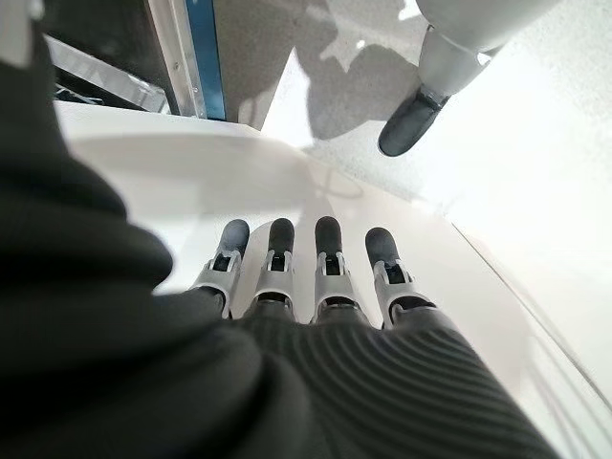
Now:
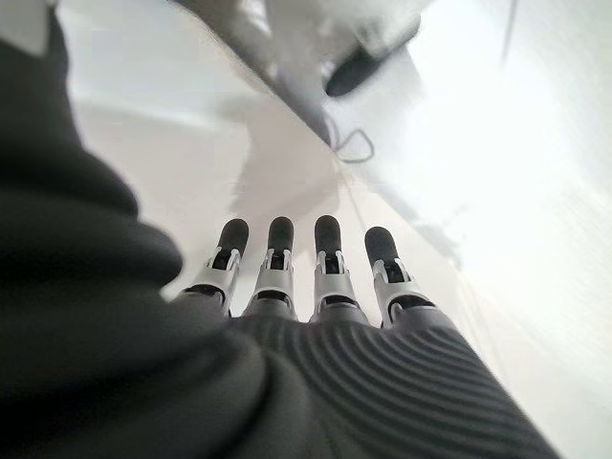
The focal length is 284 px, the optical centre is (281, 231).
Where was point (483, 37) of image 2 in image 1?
[535, 63]
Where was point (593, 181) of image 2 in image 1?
out of view
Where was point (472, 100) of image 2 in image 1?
[544, 121]
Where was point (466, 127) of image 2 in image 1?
[545, 146]
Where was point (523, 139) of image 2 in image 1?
[606, 143]
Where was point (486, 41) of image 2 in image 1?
[539, 65]
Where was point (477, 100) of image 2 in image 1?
[548, 119]
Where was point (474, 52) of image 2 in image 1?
[531, 77]
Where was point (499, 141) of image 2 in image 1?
[583, 150]
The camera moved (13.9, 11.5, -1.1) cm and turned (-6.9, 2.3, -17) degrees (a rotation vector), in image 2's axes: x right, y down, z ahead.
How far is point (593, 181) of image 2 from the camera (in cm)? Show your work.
In image 1: out of view, so can't triangulate
Depth ≈ 44.9 cm
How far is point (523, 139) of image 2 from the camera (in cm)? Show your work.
In image 1: (606, 143)
Lens distortion: too large to triangulate
Depth ≈ 47.0 cm
